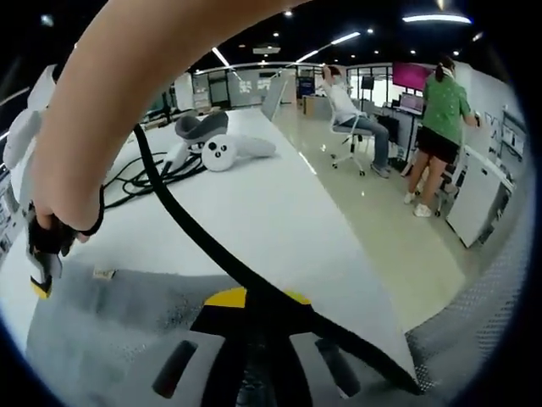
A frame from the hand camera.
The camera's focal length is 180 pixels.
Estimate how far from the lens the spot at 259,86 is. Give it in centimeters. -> It's 492.2 cm away.
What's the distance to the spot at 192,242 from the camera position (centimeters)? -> Its depth is about 17.1 cm.
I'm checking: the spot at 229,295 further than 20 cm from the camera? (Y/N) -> N
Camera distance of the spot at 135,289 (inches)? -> Approximately 4.7 in.
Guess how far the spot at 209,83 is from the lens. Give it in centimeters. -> I'd estimate 478.4 cm.
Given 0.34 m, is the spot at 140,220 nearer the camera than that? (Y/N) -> Y
